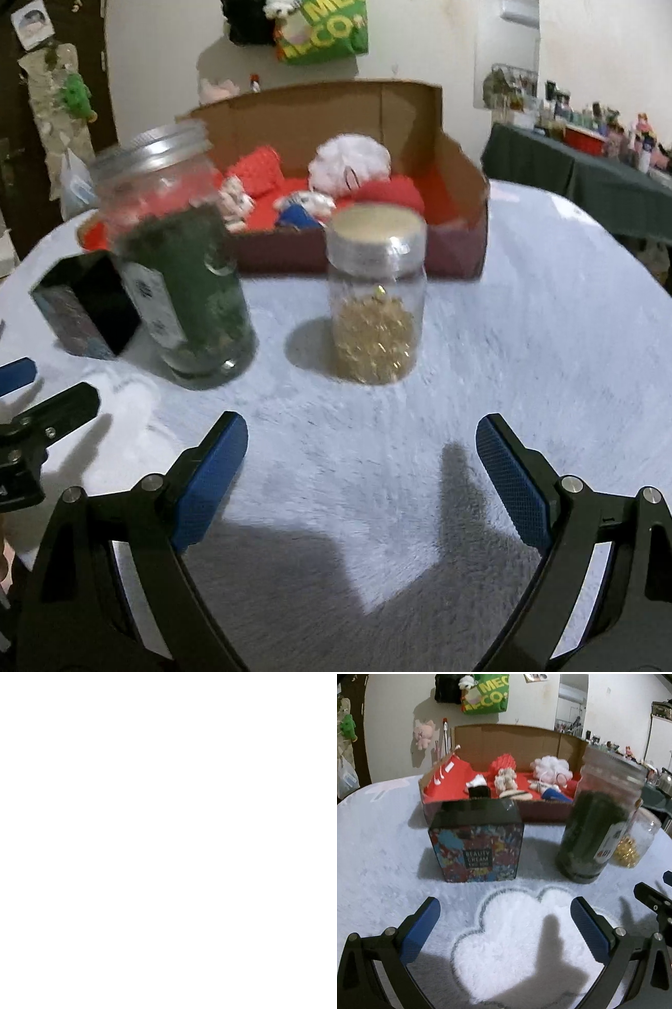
Q1. How far into the scene is the gold-bead jar located at column 374, row 301, counting from the camera?
A: 0.124 meters
B: 0.205 meters
A1. A

Q2. Distance of the surface at column 118, row 185 relative to the gold-bead jar located at column 374, row 301?
A: 0.166 meters
B: 0.110 meters
A2. B

Q3. Say which is more distant from the camera: the surface at column 507, row 126 or the surface at column 118, row 185.
A: the surface at column 507, row 126
B: the surface at column 118, row 185
A3. A

Q4. Could you estimate how far the surface at column 324, row 325 is from the camera?
A: 0.188 meters
B: 0.862 meters
C: 0.088 meters
D: 0.402 meters
A4. A

Q5. distance the surface at column 414, row 322 and the surface at column 507, row 126
A: 1.243 meters
B: 2.262 meters
A5. A

Q6. Need depth of the surface at column 179, row 327 from the camera.
A: 0.131 meters
B: 0.035 meters
C: 0.018 meters
D: 0.068 meters
A6. A

